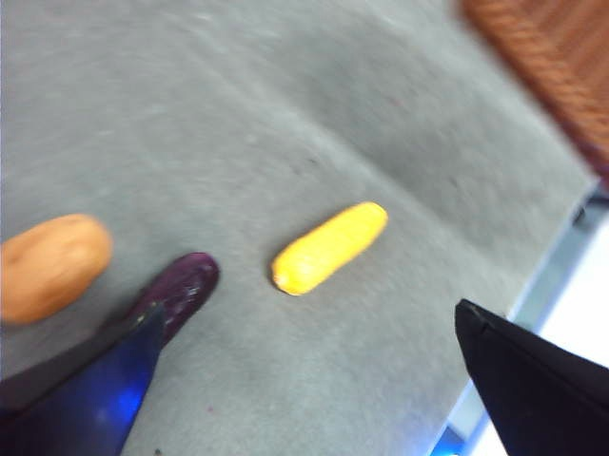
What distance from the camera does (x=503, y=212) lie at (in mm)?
487

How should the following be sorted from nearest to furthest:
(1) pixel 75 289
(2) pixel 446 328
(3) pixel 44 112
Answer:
(1) pixel 75 289, (2) pixel 446 328, (3) pixel 44 112

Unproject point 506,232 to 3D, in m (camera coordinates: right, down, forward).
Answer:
(0.212, 0.004, 0.472)

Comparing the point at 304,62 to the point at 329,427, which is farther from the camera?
the point at 304,62

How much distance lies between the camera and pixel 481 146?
53.8 cm

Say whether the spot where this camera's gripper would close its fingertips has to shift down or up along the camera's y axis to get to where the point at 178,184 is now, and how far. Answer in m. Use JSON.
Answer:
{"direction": "up", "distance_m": 0.069}

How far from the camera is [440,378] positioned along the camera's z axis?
1.215 feet

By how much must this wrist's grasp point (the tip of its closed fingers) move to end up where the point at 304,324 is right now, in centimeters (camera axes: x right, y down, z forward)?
(-0.6, 5.5, 23.7)

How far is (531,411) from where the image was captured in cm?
9.5

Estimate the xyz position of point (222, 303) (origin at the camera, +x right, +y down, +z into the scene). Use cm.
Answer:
(-7.6, 6.3, 36.4)

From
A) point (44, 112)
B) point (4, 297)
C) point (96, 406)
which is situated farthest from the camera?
point (44, 112)

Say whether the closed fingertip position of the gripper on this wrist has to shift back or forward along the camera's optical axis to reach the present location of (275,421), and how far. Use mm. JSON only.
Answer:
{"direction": "forward", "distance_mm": 193}

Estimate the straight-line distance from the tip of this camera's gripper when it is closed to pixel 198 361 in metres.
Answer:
0.23

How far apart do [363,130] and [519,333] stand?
0.42 m

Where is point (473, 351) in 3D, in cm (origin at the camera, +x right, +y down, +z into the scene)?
(4.4, 3.4, 11.9)

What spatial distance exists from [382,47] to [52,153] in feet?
1.41

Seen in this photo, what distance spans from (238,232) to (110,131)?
16.6cm

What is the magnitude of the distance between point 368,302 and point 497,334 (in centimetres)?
29.0

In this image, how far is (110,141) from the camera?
424 mm

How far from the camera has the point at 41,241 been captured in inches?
11.97

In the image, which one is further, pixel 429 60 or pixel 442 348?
pixel 429 60

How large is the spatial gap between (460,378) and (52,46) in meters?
0.53

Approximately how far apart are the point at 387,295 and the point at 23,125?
380mm

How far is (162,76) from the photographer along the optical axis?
48.1cm

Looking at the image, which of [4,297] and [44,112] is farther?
[44,112]

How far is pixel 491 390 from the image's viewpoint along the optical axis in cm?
11.1

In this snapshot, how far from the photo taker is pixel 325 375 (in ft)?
1.15
